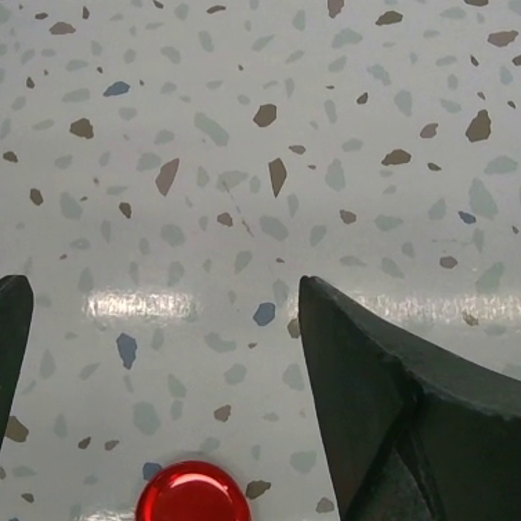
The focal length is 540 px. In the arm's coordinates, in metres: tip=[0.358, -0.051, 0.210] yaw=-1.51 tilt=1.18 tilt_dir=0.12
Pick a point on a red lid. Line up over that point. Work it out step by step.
Red lid: at (192, 496)
Going straight down, the gripper lands at: (222, 343)
Gap right in the image ≈ -0.016 m
Gap up in the image ≈ -0.083 m
Image right, in the arm's axes = (cos(yaw), sin(yaw)) = (cos(-1.51), sin(-1.51)) = (0.061, -0.998)
Image up, in the arm's axes = (-sin(yaw), cos(yaw)) = (0.998, 0.061)
Move = gap right × image right + gap up × image up = -0.016 × (0.061, -0.998) + (-0.083) × (0.998, 0.061) = (-0.084, 0.011) m
New position = tip + move = (0.358, -0.051) + (-0.084, 0.011) = (0.274, -0.040) m
Distance to move = √((-0.084)² + 0.011²) = 0.085 m
Lined up before moving (within 0.02 m)? 0.085 ≥ 0.02, so no
